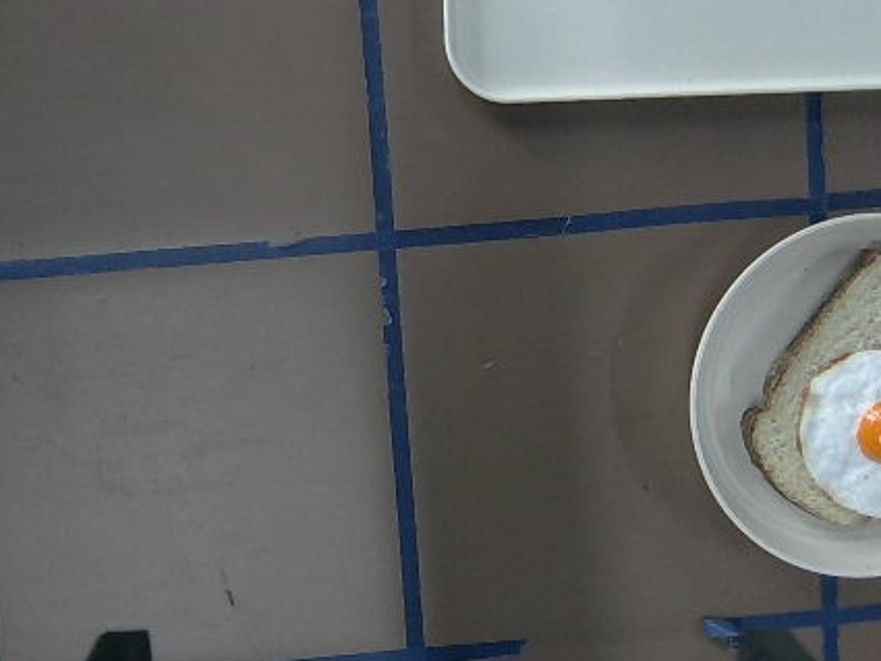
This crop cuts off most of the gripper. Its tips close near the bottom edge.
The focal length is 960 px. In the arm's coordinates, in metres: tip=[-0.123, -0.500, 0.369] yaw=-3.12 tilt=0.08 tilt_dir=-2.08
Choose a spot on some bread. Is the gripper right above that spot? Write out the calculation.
Bread: pixel (879, 307)
Spot straight below the gripper: (365, 383)
Error right in the image ≈ 0.277 m
Error up in the image ≈ 0.035 m
Image right, in the arm's axes = (cos(yaw), sin(yaw)) = (cos(-3.12), sin(-3.12)) = (-1.000, -0.022)
Image up, in the arm's axes = (-sin(yaw), cos(yaw)) = (0.022, -1.000)
Move = error right × image right + error up × image up = 0.277 × (-1.000, -0.022) + 0.035 × (0.022, -1.000) = (-0.276, -0.041) m
Goal = tip + move = (-0.123, -0.500) + (-0.276, -0.041) = (-0.399, -0.541) m
Distance to move = √((-0.276)² + (-0.041)²) = 0.279 m
Lined up (within 0.02 m)? 0.279 ≥ 0.02, so no
